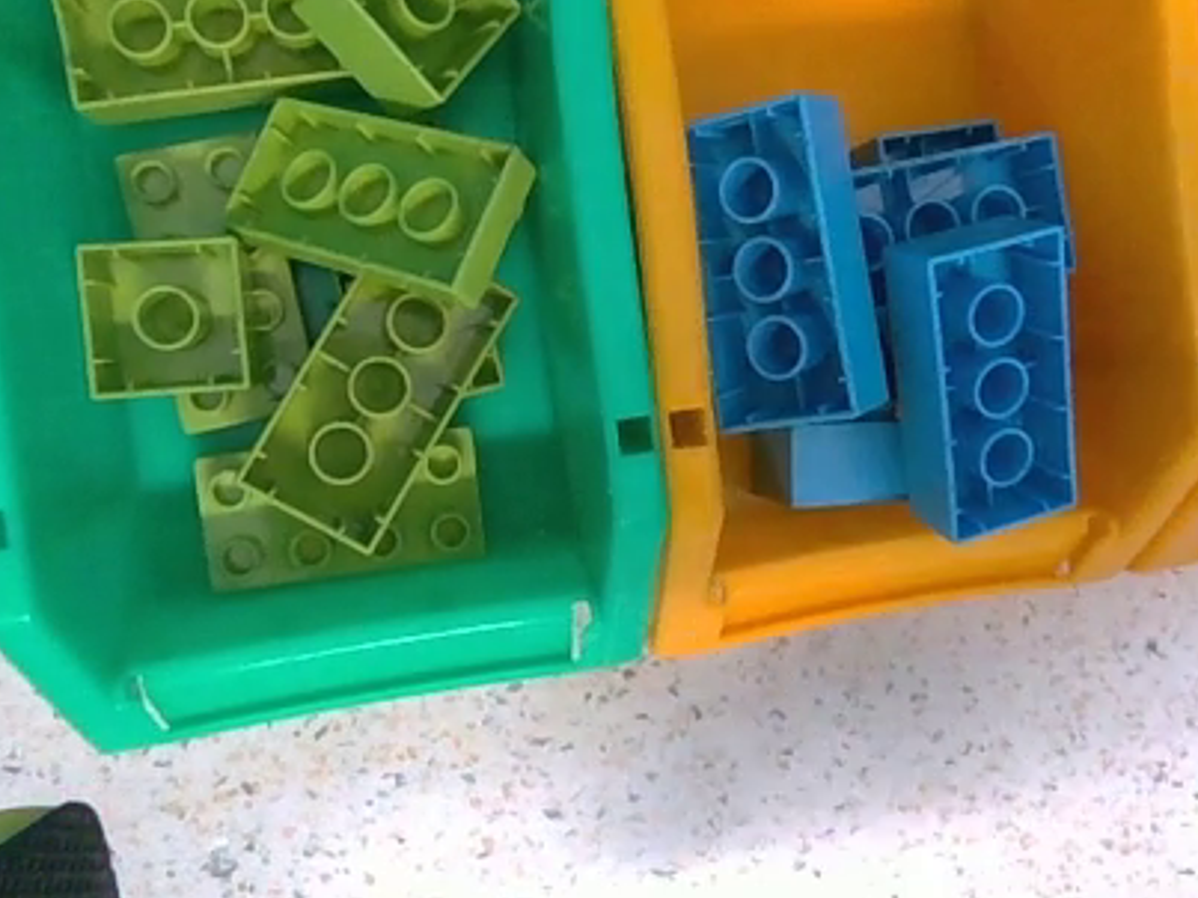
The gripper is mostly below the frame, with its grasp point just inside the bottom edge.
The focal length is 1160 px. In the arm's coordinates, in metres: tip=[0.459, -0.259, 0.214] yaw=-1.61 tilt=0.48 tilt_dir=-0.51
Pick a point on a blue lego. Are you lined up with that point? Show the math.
Blue lego: pixel (777, 215)
Where the gripper would land: (495, 556)
Gap right in the image ≈ 0.054 m
Gap up in the image ≈ 0.073 m
Image right, in the arm's axes = (cos(yaw), sin(yaw)) = (cos(-1.61), sin(-1.61)) = (-0.039, -0.999)
Image up, in the arm's axes = (-sin(yaw), cos(yaw)) = (0.999, -0.039)
Move = gap right · image right + gap up · image up = 0.054 · (-0.039, -0.999) + 0.073 · (0.999, -0.039) = (0.071, -0.057) m
Target = tip + move = (0.459, -0.259) + (0.071, -0.057) = (0.530, -0.316) m
Length of the move = √(0.071² + (-0.057)²) = 0.091 m
Lined up (within 0.02 m)? 0.091 ≥ 0.02, so no
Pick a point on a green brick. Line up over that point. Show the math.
Green brick: pixel (393, 200)
Where the gripper would land: (495, 556)
Gap right in the image ≈ -0.021 m
Gap up in the image ≈ 0.076 m
Image right, in the arm's axes = (cos(yaw), sin(yaw)) = (cos(-1.61), sin(-1.61)) = (-0.039, -0.999)
Image up, in the arm's axes = (-sin(yaw), cos(yaw)) = (0.999, -0.039)
Move = gap right · image right + gap up · image up = -0.021 · (-0.039, -0.999) + 0.076 · (0.999, -0.039) = (0.077, 0.018) m
Target = tip + move = (0.459, -0.259) + (0.077, 0.018) = (0.536, -0.241) m
Length of the move = √(0.077² + 0.018²) = 0.079 m
Lined up to begin with (within 0.02 m)? 0.079 ≥ 0.02, so no
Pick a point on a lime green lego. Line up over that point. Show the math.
Lime green lego: pixel (414, 7)
Where the gripper would land: (495, 556)
Gap right in the image ≈ -0.017 m
Gap up in the image ≈ 0.116 m
Image right, in the arm's axes = (cos(yaw), sin(yaw)) = (cos(-1.61), sin(-1.61)) = (-0.039, -0.999)
Image up, in the arm's axes = (-sin(yaw), cos(yaw)) = (0.999, -0.039)
Move = gap right · image right + gap up · image up = -0.017 · (-0.039, -0.999) + 0.116 · (0.999, -0.039) = (0.117, 0.012) m
Target = tip + move = (0.459, -0.259) + (0.117, 0.012) = (0.576, -0.247) m
Length of the move = √(0.117² + 0.012²) = 0.118 m
Lined up to begin with (within 0.02 m)? 0.118 ≥ 0.02, so no
